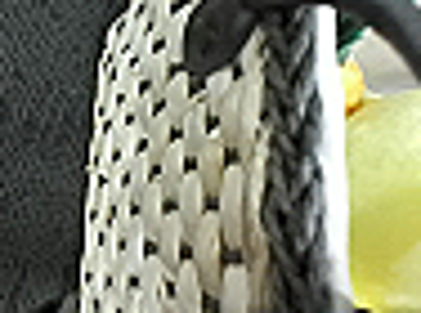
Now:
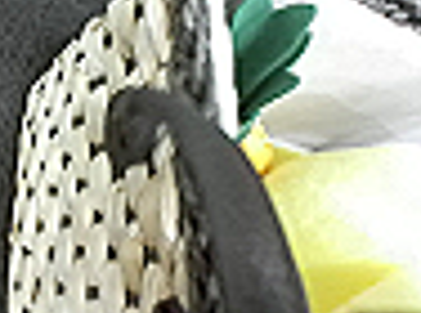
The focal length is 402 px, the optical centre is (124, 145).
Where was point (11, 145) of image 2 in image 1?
[91, 82]
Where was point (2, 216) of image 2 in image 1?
[81, 149]
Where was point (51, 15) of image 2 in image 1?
out of view
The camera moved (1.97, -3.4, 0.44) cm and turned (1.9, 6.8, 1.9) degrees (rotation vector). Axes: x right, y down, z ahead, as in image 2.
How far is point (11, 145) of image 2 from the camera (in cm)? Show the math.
Same point in image 1: (91, 82)
Lens distortion: small
Corrected for the turn = (91, 82) rotated by (-1.9, -6.8, -1.9) degrees = (41, 97)
Shift in y = 97 - 145 = -48 px
Pixels from centre = 97 - 145 = -48 px
Depth = (focal length × move down - pixels from centre × move ahead) / shift = (402 × (-3.4) - (-48) × 0.44) / (-48) = (-1366.8 - (-21.12)) / (-48) = -1345.68 / (-48) = 28.0 cm
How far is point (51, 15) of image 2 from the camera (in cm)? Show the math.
Same point in image 1: out of view, so can't triangulate
Depth by eye ≈ 31.2 cm
